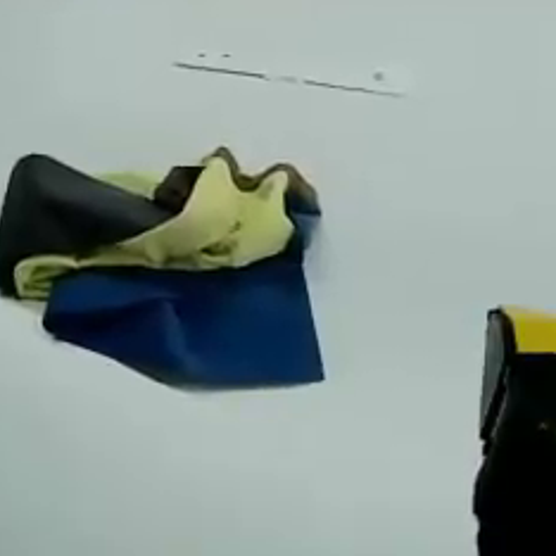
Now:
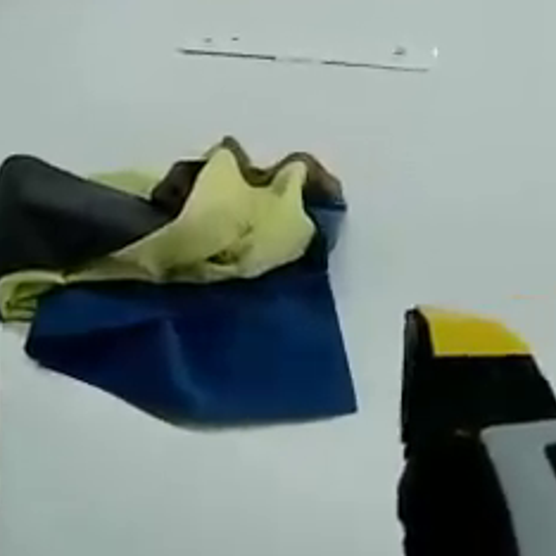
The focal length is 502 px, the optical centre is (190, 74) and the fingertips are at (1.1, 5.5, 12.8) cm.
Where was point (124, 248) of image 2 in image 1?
[131, 238]
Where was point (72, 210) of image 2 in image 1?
[81, 204]
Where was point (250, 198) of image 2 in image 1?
[239, 201]
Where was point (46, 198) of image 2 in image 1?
[59, 193]
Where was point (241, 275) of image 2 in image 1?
[231, 265]
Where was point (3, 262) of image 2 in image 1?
[21, 248]
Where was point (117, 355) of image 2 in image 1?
[122, 328]
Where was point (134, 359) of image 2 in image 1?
[137, 332]
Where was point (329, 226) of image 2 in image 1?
[305, 228]
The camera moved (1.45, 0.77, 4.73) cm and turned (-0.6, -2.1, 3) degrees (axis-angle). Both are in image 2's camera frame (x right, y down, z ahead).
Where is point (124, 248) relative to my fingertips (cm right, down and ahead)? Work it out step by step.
In image 1: (131, 238)
Lens distortion: small
Without the rotation = (131, 238) rotated by (0.6, 2.1, -3) degrees = (158, 234)
Parallax in x = 158 - 124 = 34 px
Pixels from centre = 158 - 190 = -32 px
Depth = (focal length * move right - pixels from centre * move ahead) / parallax = (502 * 1.45 - (-32) * 4.73) / 34 = (727.9 - (-151.36)) / 34 = 879.26 / 34 = 25.9 cm
Right of the camera ~ -3.5 cm
Down from the camera ~ 9.4 cm
From the fingertips = (right, down, depth) - fingertips = (-3.5, 9.4, 25.9) - (1.1, 5.5, 12.8) = (-4.6, 3.9, 13.1) cm
Would the fingertips close on that exact spot? no
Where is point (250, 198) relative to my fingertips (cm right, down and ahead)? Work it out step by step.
In image 1: (239, 201)
Lens distortion: small
Without the rotation = (239, 201) rotated by (0.6, 2.1, -3) degrees = (264, 193)
Parallax in x = 264 - 250 = 14 px
Pixels from centre = 264 - 190 = 74 px
Depth = (focal length * move right - pixels from centre * move ahead) / parallax = (502 * 1.45 - 74 * 4.73) / 14 = (727.9 - 350.02) / 14 = 377.88 / 14 = 27.0 cm
Right of the camera = (x - centre x) * depth / focal length = (250 - 190) * 27.0 / 502 = 3.2 cm
Down from the camera = (y - centre y) * depth / focal length = (198 - 74) * 27.0 / 502 = 6.7 cm
From the fingertips = (right, down, depth) - fingertips = (3.2, 6.7, 27.0) - (1.1, 5.5, 12.8) = (2.1, 1.2, 14.2) cm
Would the fingertips close on that exact spot? no
